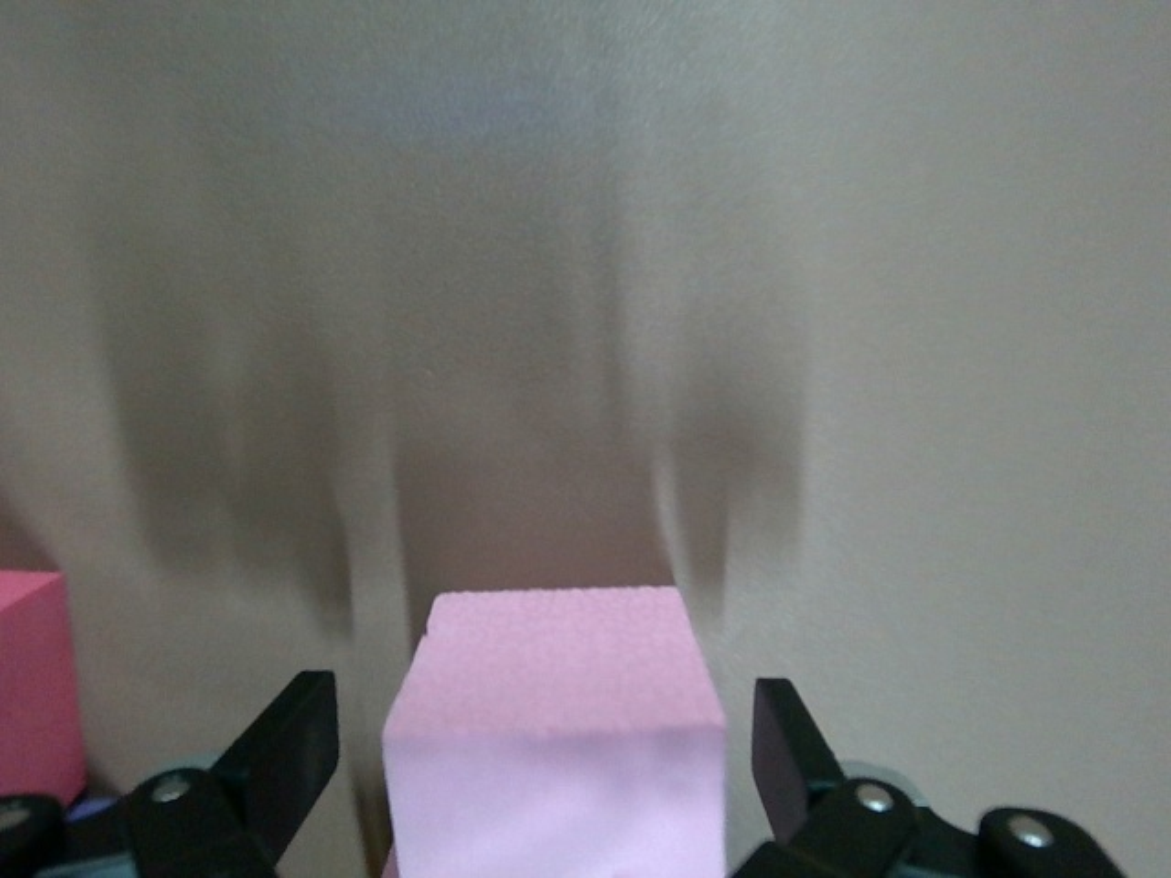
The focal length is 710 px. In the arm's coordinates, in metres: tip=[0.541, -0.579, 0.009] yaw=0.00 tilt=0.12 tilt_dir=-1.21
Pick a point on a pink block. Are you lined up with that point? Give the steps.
Pink block: pixel (555, 730)
Going straight down, the gripper lands at: (546, 714)
Error right in the image ≈ 0.003 m
Error up in the image ≈ 0.025 m, ignoring height (the point only appears below the landing spot because of the viewpoint)
Image right, in the arm's axes = (cos(yaw), sin(yaw)) = (cos(0.00), sin(0.00)) = (1.000, 0.000)
Image up, in the arm's axes = (-sin(yaw), cos(yaw)) = (0.000, 1.000)
Move = error right × image right + error up × image up = 0.003 × (1.000, 0.000) + 0.025 × (0.000, 1.000) = (0.003, 0.025) m
Target = tip + move = (0.541, -0.579) + (0.003, 0.025) = (0.544, -0.554) m
Length of the move = √(0.003² + 0.025²) = 0.025 m
Lined up (within 0.02 m)? 0.025 ≥ 0.02, so no
